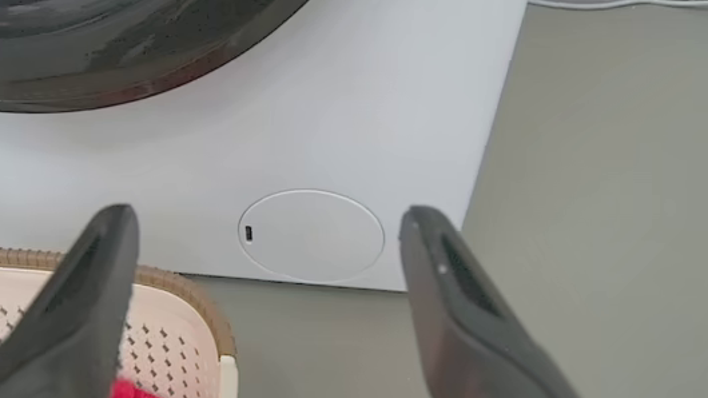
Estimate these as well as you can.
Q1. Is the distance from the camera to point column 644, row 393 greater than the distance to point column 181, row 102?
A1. Yes.

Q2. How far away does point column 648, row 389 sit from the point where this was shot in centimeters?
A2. 45.9 cm.

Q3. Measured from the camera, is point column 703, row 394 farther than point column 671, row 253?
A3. No.

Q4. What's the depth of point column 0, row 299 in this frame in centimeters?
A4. 38.1 cm.

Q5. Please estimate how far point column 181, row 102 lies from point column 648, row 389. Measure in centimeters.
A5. 34.4 cm.

